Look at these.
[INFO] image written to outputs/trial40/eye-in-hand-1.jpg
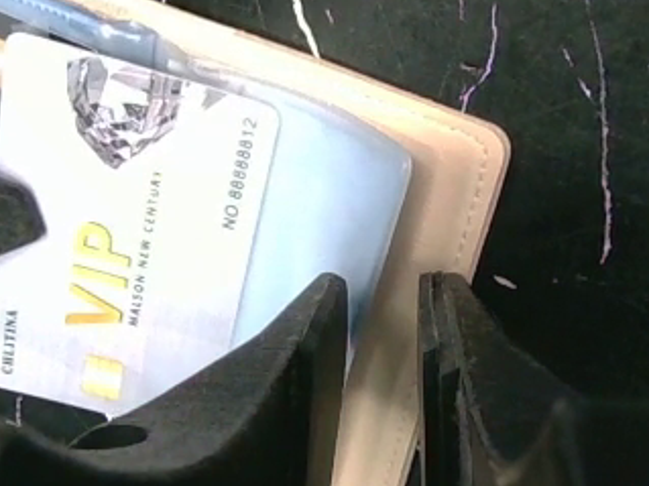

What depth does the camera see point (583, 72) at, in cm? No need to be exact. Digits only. 13
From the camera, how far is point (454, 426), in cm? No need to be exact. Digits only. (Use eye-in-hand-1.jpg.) 9
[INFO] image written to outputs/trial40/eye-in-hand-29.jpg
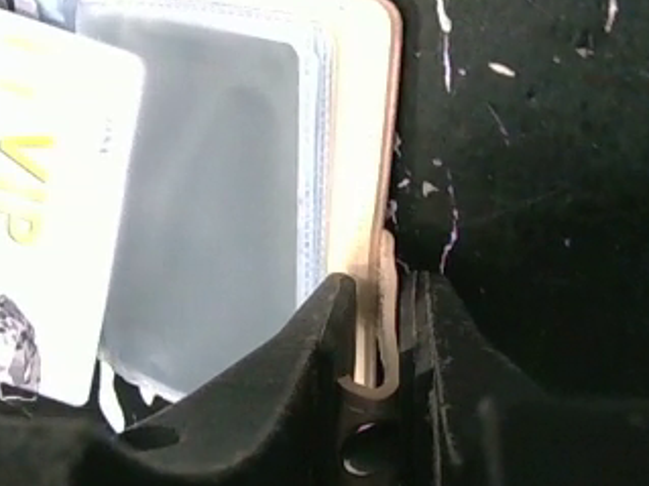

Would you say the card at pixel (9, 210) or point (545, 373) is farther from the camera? card at pixel (9, 210)
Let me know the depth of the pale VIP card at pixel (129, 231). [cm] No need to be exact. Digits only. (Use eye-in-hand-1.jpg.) 17
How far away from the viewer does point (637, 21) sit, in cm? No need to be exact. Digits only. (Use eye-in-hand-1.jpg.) 12
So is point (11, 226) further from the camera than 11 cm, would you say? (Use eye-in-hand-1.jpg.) Yes.
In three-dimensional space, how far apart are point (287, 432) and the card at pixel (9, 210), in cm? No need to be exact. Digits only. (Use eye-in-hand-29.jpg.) 13
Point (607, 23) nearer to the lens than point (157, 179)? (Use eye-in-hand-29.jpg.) Yes.
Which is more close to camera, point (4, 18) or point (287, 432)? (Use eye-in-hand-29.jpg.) point (287, 432)
